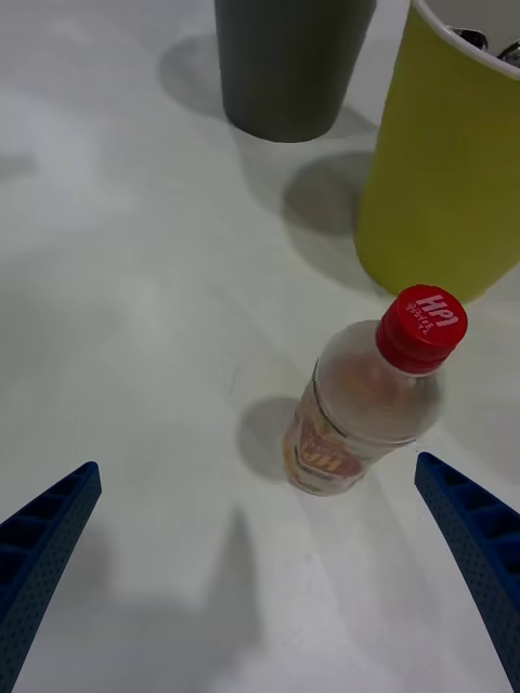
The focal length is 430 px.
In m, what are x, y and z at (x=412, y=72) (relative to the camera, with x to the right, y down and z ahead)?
(0.105, -0.187, 0.283)

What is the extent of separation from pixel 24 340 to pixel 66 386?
63 millimetres

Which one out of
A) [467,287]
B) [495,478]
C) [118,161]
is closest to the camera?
[495,478]

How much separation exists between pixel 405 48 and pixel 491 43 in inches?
3.44

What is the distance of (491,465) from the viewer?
0.355 metres

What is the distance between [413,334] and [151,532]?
24.3 cm

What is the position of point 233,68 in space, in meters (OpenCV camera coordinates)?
(-0.025, -0.324, 0.485)

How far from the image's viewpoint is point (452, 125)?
0.904ft

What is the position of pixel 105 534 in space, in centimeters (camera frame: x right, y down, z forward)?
(-10.8, 13.3, 30.4)

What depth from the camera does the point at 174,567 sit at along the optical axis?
29.8cm

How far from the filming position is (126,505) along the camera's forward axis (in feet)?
1.034

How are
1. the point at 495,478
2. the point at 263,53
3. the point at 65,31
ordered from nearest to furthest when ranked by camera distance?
the point at 495,478 → the point at 263,53 → the point at 65,31

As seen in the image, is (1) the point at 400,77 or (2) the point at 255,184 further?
(2) the point at 255,184

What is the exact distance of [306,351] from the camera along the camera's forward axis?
15.63 inches

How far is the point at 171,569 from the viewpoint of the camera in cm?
29.7

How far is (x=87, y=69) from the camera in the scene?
584 millimetres

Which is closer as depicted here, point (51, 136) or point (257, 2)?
point (257, 2)

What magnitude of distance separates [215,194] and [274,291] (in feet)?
0.492

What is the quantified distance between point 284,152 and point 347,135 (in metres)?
0.095

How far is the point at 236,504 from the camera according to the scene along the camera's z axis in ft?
1.059

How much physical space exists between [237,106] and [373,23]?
38.3cm

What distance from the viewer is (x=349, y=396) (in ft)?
0.655

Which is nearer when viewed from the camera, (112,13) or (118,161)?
(118,161)
